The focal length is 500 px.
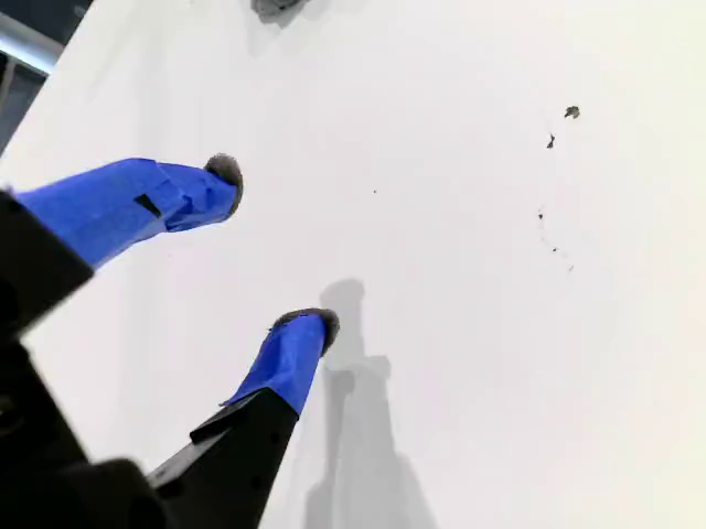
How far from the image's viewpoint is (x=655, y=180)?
11.2 centimetres

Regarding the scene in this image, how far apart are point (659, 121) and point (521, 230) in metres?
0.039

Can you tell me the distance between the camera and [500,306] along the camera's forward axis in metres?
0.130

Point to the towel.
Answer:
[275,8]

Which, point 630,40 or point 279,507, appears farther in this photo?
point 279,507

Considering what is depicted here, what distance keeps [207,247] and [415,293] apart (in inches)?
4.96

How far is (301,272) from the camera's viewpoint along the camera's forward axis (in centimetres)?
18.7

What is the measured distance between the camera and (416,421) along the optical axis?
138mm

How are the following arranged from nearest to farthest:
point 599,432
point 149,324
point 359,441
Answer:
point 599,432 → point 359,441 → point 149,324

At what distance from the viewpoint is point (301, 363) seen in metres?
0.115

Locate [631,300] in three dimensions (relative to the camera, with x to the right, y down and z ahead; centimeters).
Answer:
(6.0, 0.8, 11.0)

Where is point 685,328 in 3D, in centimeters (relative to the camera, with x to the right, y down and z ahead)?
(6.6, 1.3, 10.1)

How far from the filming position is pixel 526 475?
11.5 cm

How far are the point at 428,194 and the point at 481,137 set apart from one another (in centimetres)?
2.3

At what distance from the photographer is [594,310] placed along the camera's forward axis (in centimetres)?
11.4

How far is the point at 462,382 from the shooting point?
0.132 metres

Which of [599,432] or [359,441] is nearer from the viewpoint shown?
[599,432]
